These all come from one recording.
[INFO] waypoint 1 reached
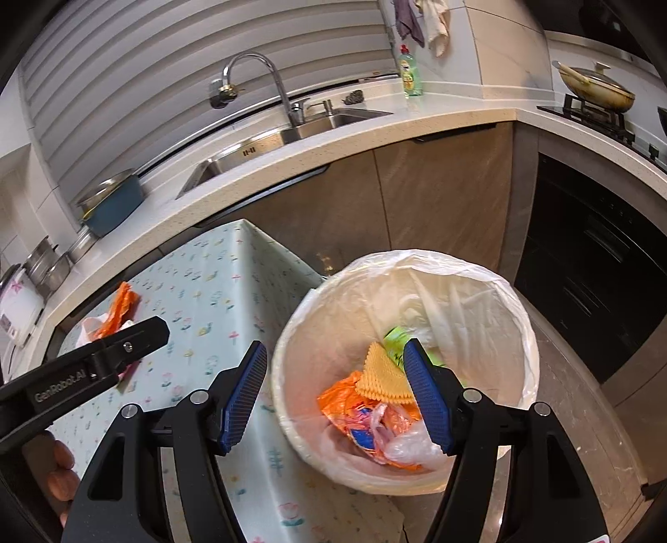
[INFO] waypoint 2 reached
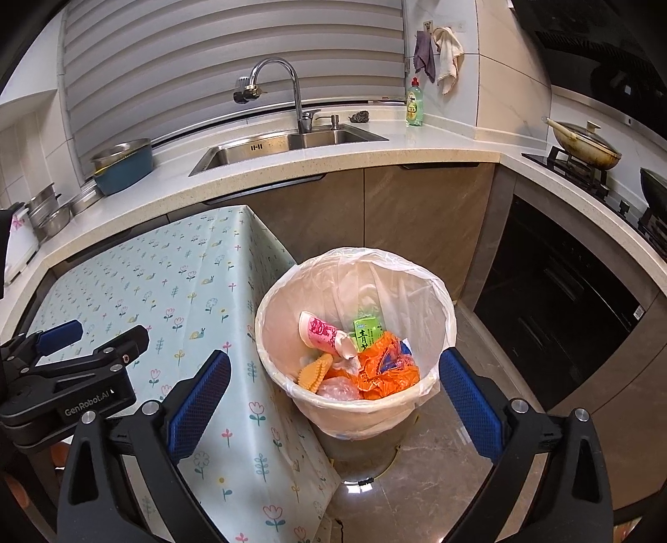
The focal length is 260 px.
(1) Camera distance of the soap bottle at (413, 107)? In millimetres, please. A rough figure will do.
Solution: 857 mm
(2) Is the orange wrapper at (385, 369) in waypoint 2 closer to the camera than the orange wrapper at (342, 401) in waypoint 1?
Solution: No
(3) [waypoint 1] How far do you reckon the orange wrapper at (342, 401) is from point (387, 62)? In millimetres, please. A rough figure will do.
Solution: 1265 mm
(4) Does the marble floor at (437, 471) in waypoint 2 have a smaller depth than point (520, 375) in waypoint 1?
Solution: No
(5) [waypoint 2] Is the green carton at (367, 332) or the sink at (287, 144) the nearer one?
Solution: The green carton
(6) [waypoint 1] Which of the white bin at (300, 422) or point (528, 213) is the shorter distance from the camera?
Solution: The white bin at (300, 422)
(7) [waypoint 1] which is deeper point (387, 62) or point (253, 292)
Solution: Point (387, 62)
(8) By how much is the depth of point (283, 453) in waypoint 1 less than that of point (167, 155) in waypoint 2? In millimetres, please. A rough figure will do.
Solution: 675 mm
